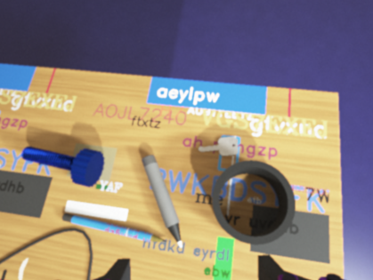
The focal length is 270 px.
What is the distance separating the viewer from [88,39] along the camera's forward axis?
1.315 metres

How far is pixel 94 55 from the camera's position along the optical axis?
1.284m

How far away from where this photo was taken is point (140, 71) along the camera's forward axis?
123.1cm

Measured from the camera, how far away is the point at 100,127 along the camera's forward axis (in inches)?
15.75

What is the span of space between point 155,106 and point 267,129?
0.544ft

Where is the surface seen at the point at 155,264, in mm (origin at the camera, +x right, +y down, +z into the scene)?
(-38, 153, 338)

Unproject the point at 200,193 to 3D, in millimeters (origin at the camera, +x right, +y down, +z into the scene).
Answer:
(19, 70, 357)

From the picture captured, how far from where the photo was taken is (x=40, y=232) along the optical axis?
36.4cm

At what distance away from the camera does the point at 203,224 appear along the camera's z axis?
0.346 m

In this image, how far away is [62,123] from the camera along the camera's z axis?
0.408m

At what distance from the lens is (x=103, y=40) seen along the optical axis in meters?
1.304

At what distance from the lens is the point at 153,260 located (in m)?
0.340

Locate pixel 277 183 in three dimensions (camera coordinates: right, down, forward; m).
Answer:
(0.109, 0.052, 0.320)
